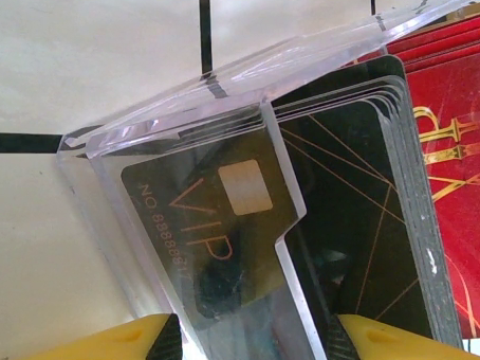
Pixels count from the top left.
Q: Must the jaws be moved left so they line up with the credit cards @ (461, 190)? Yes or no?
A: No
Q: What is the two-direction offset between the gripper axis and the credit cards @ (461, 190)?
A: It's 2.1 inches to the right and 0.9 inches up in the gripper's frame.
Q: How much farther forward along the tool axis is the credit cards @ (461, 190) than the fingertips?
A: Around 1.1 inches to go.
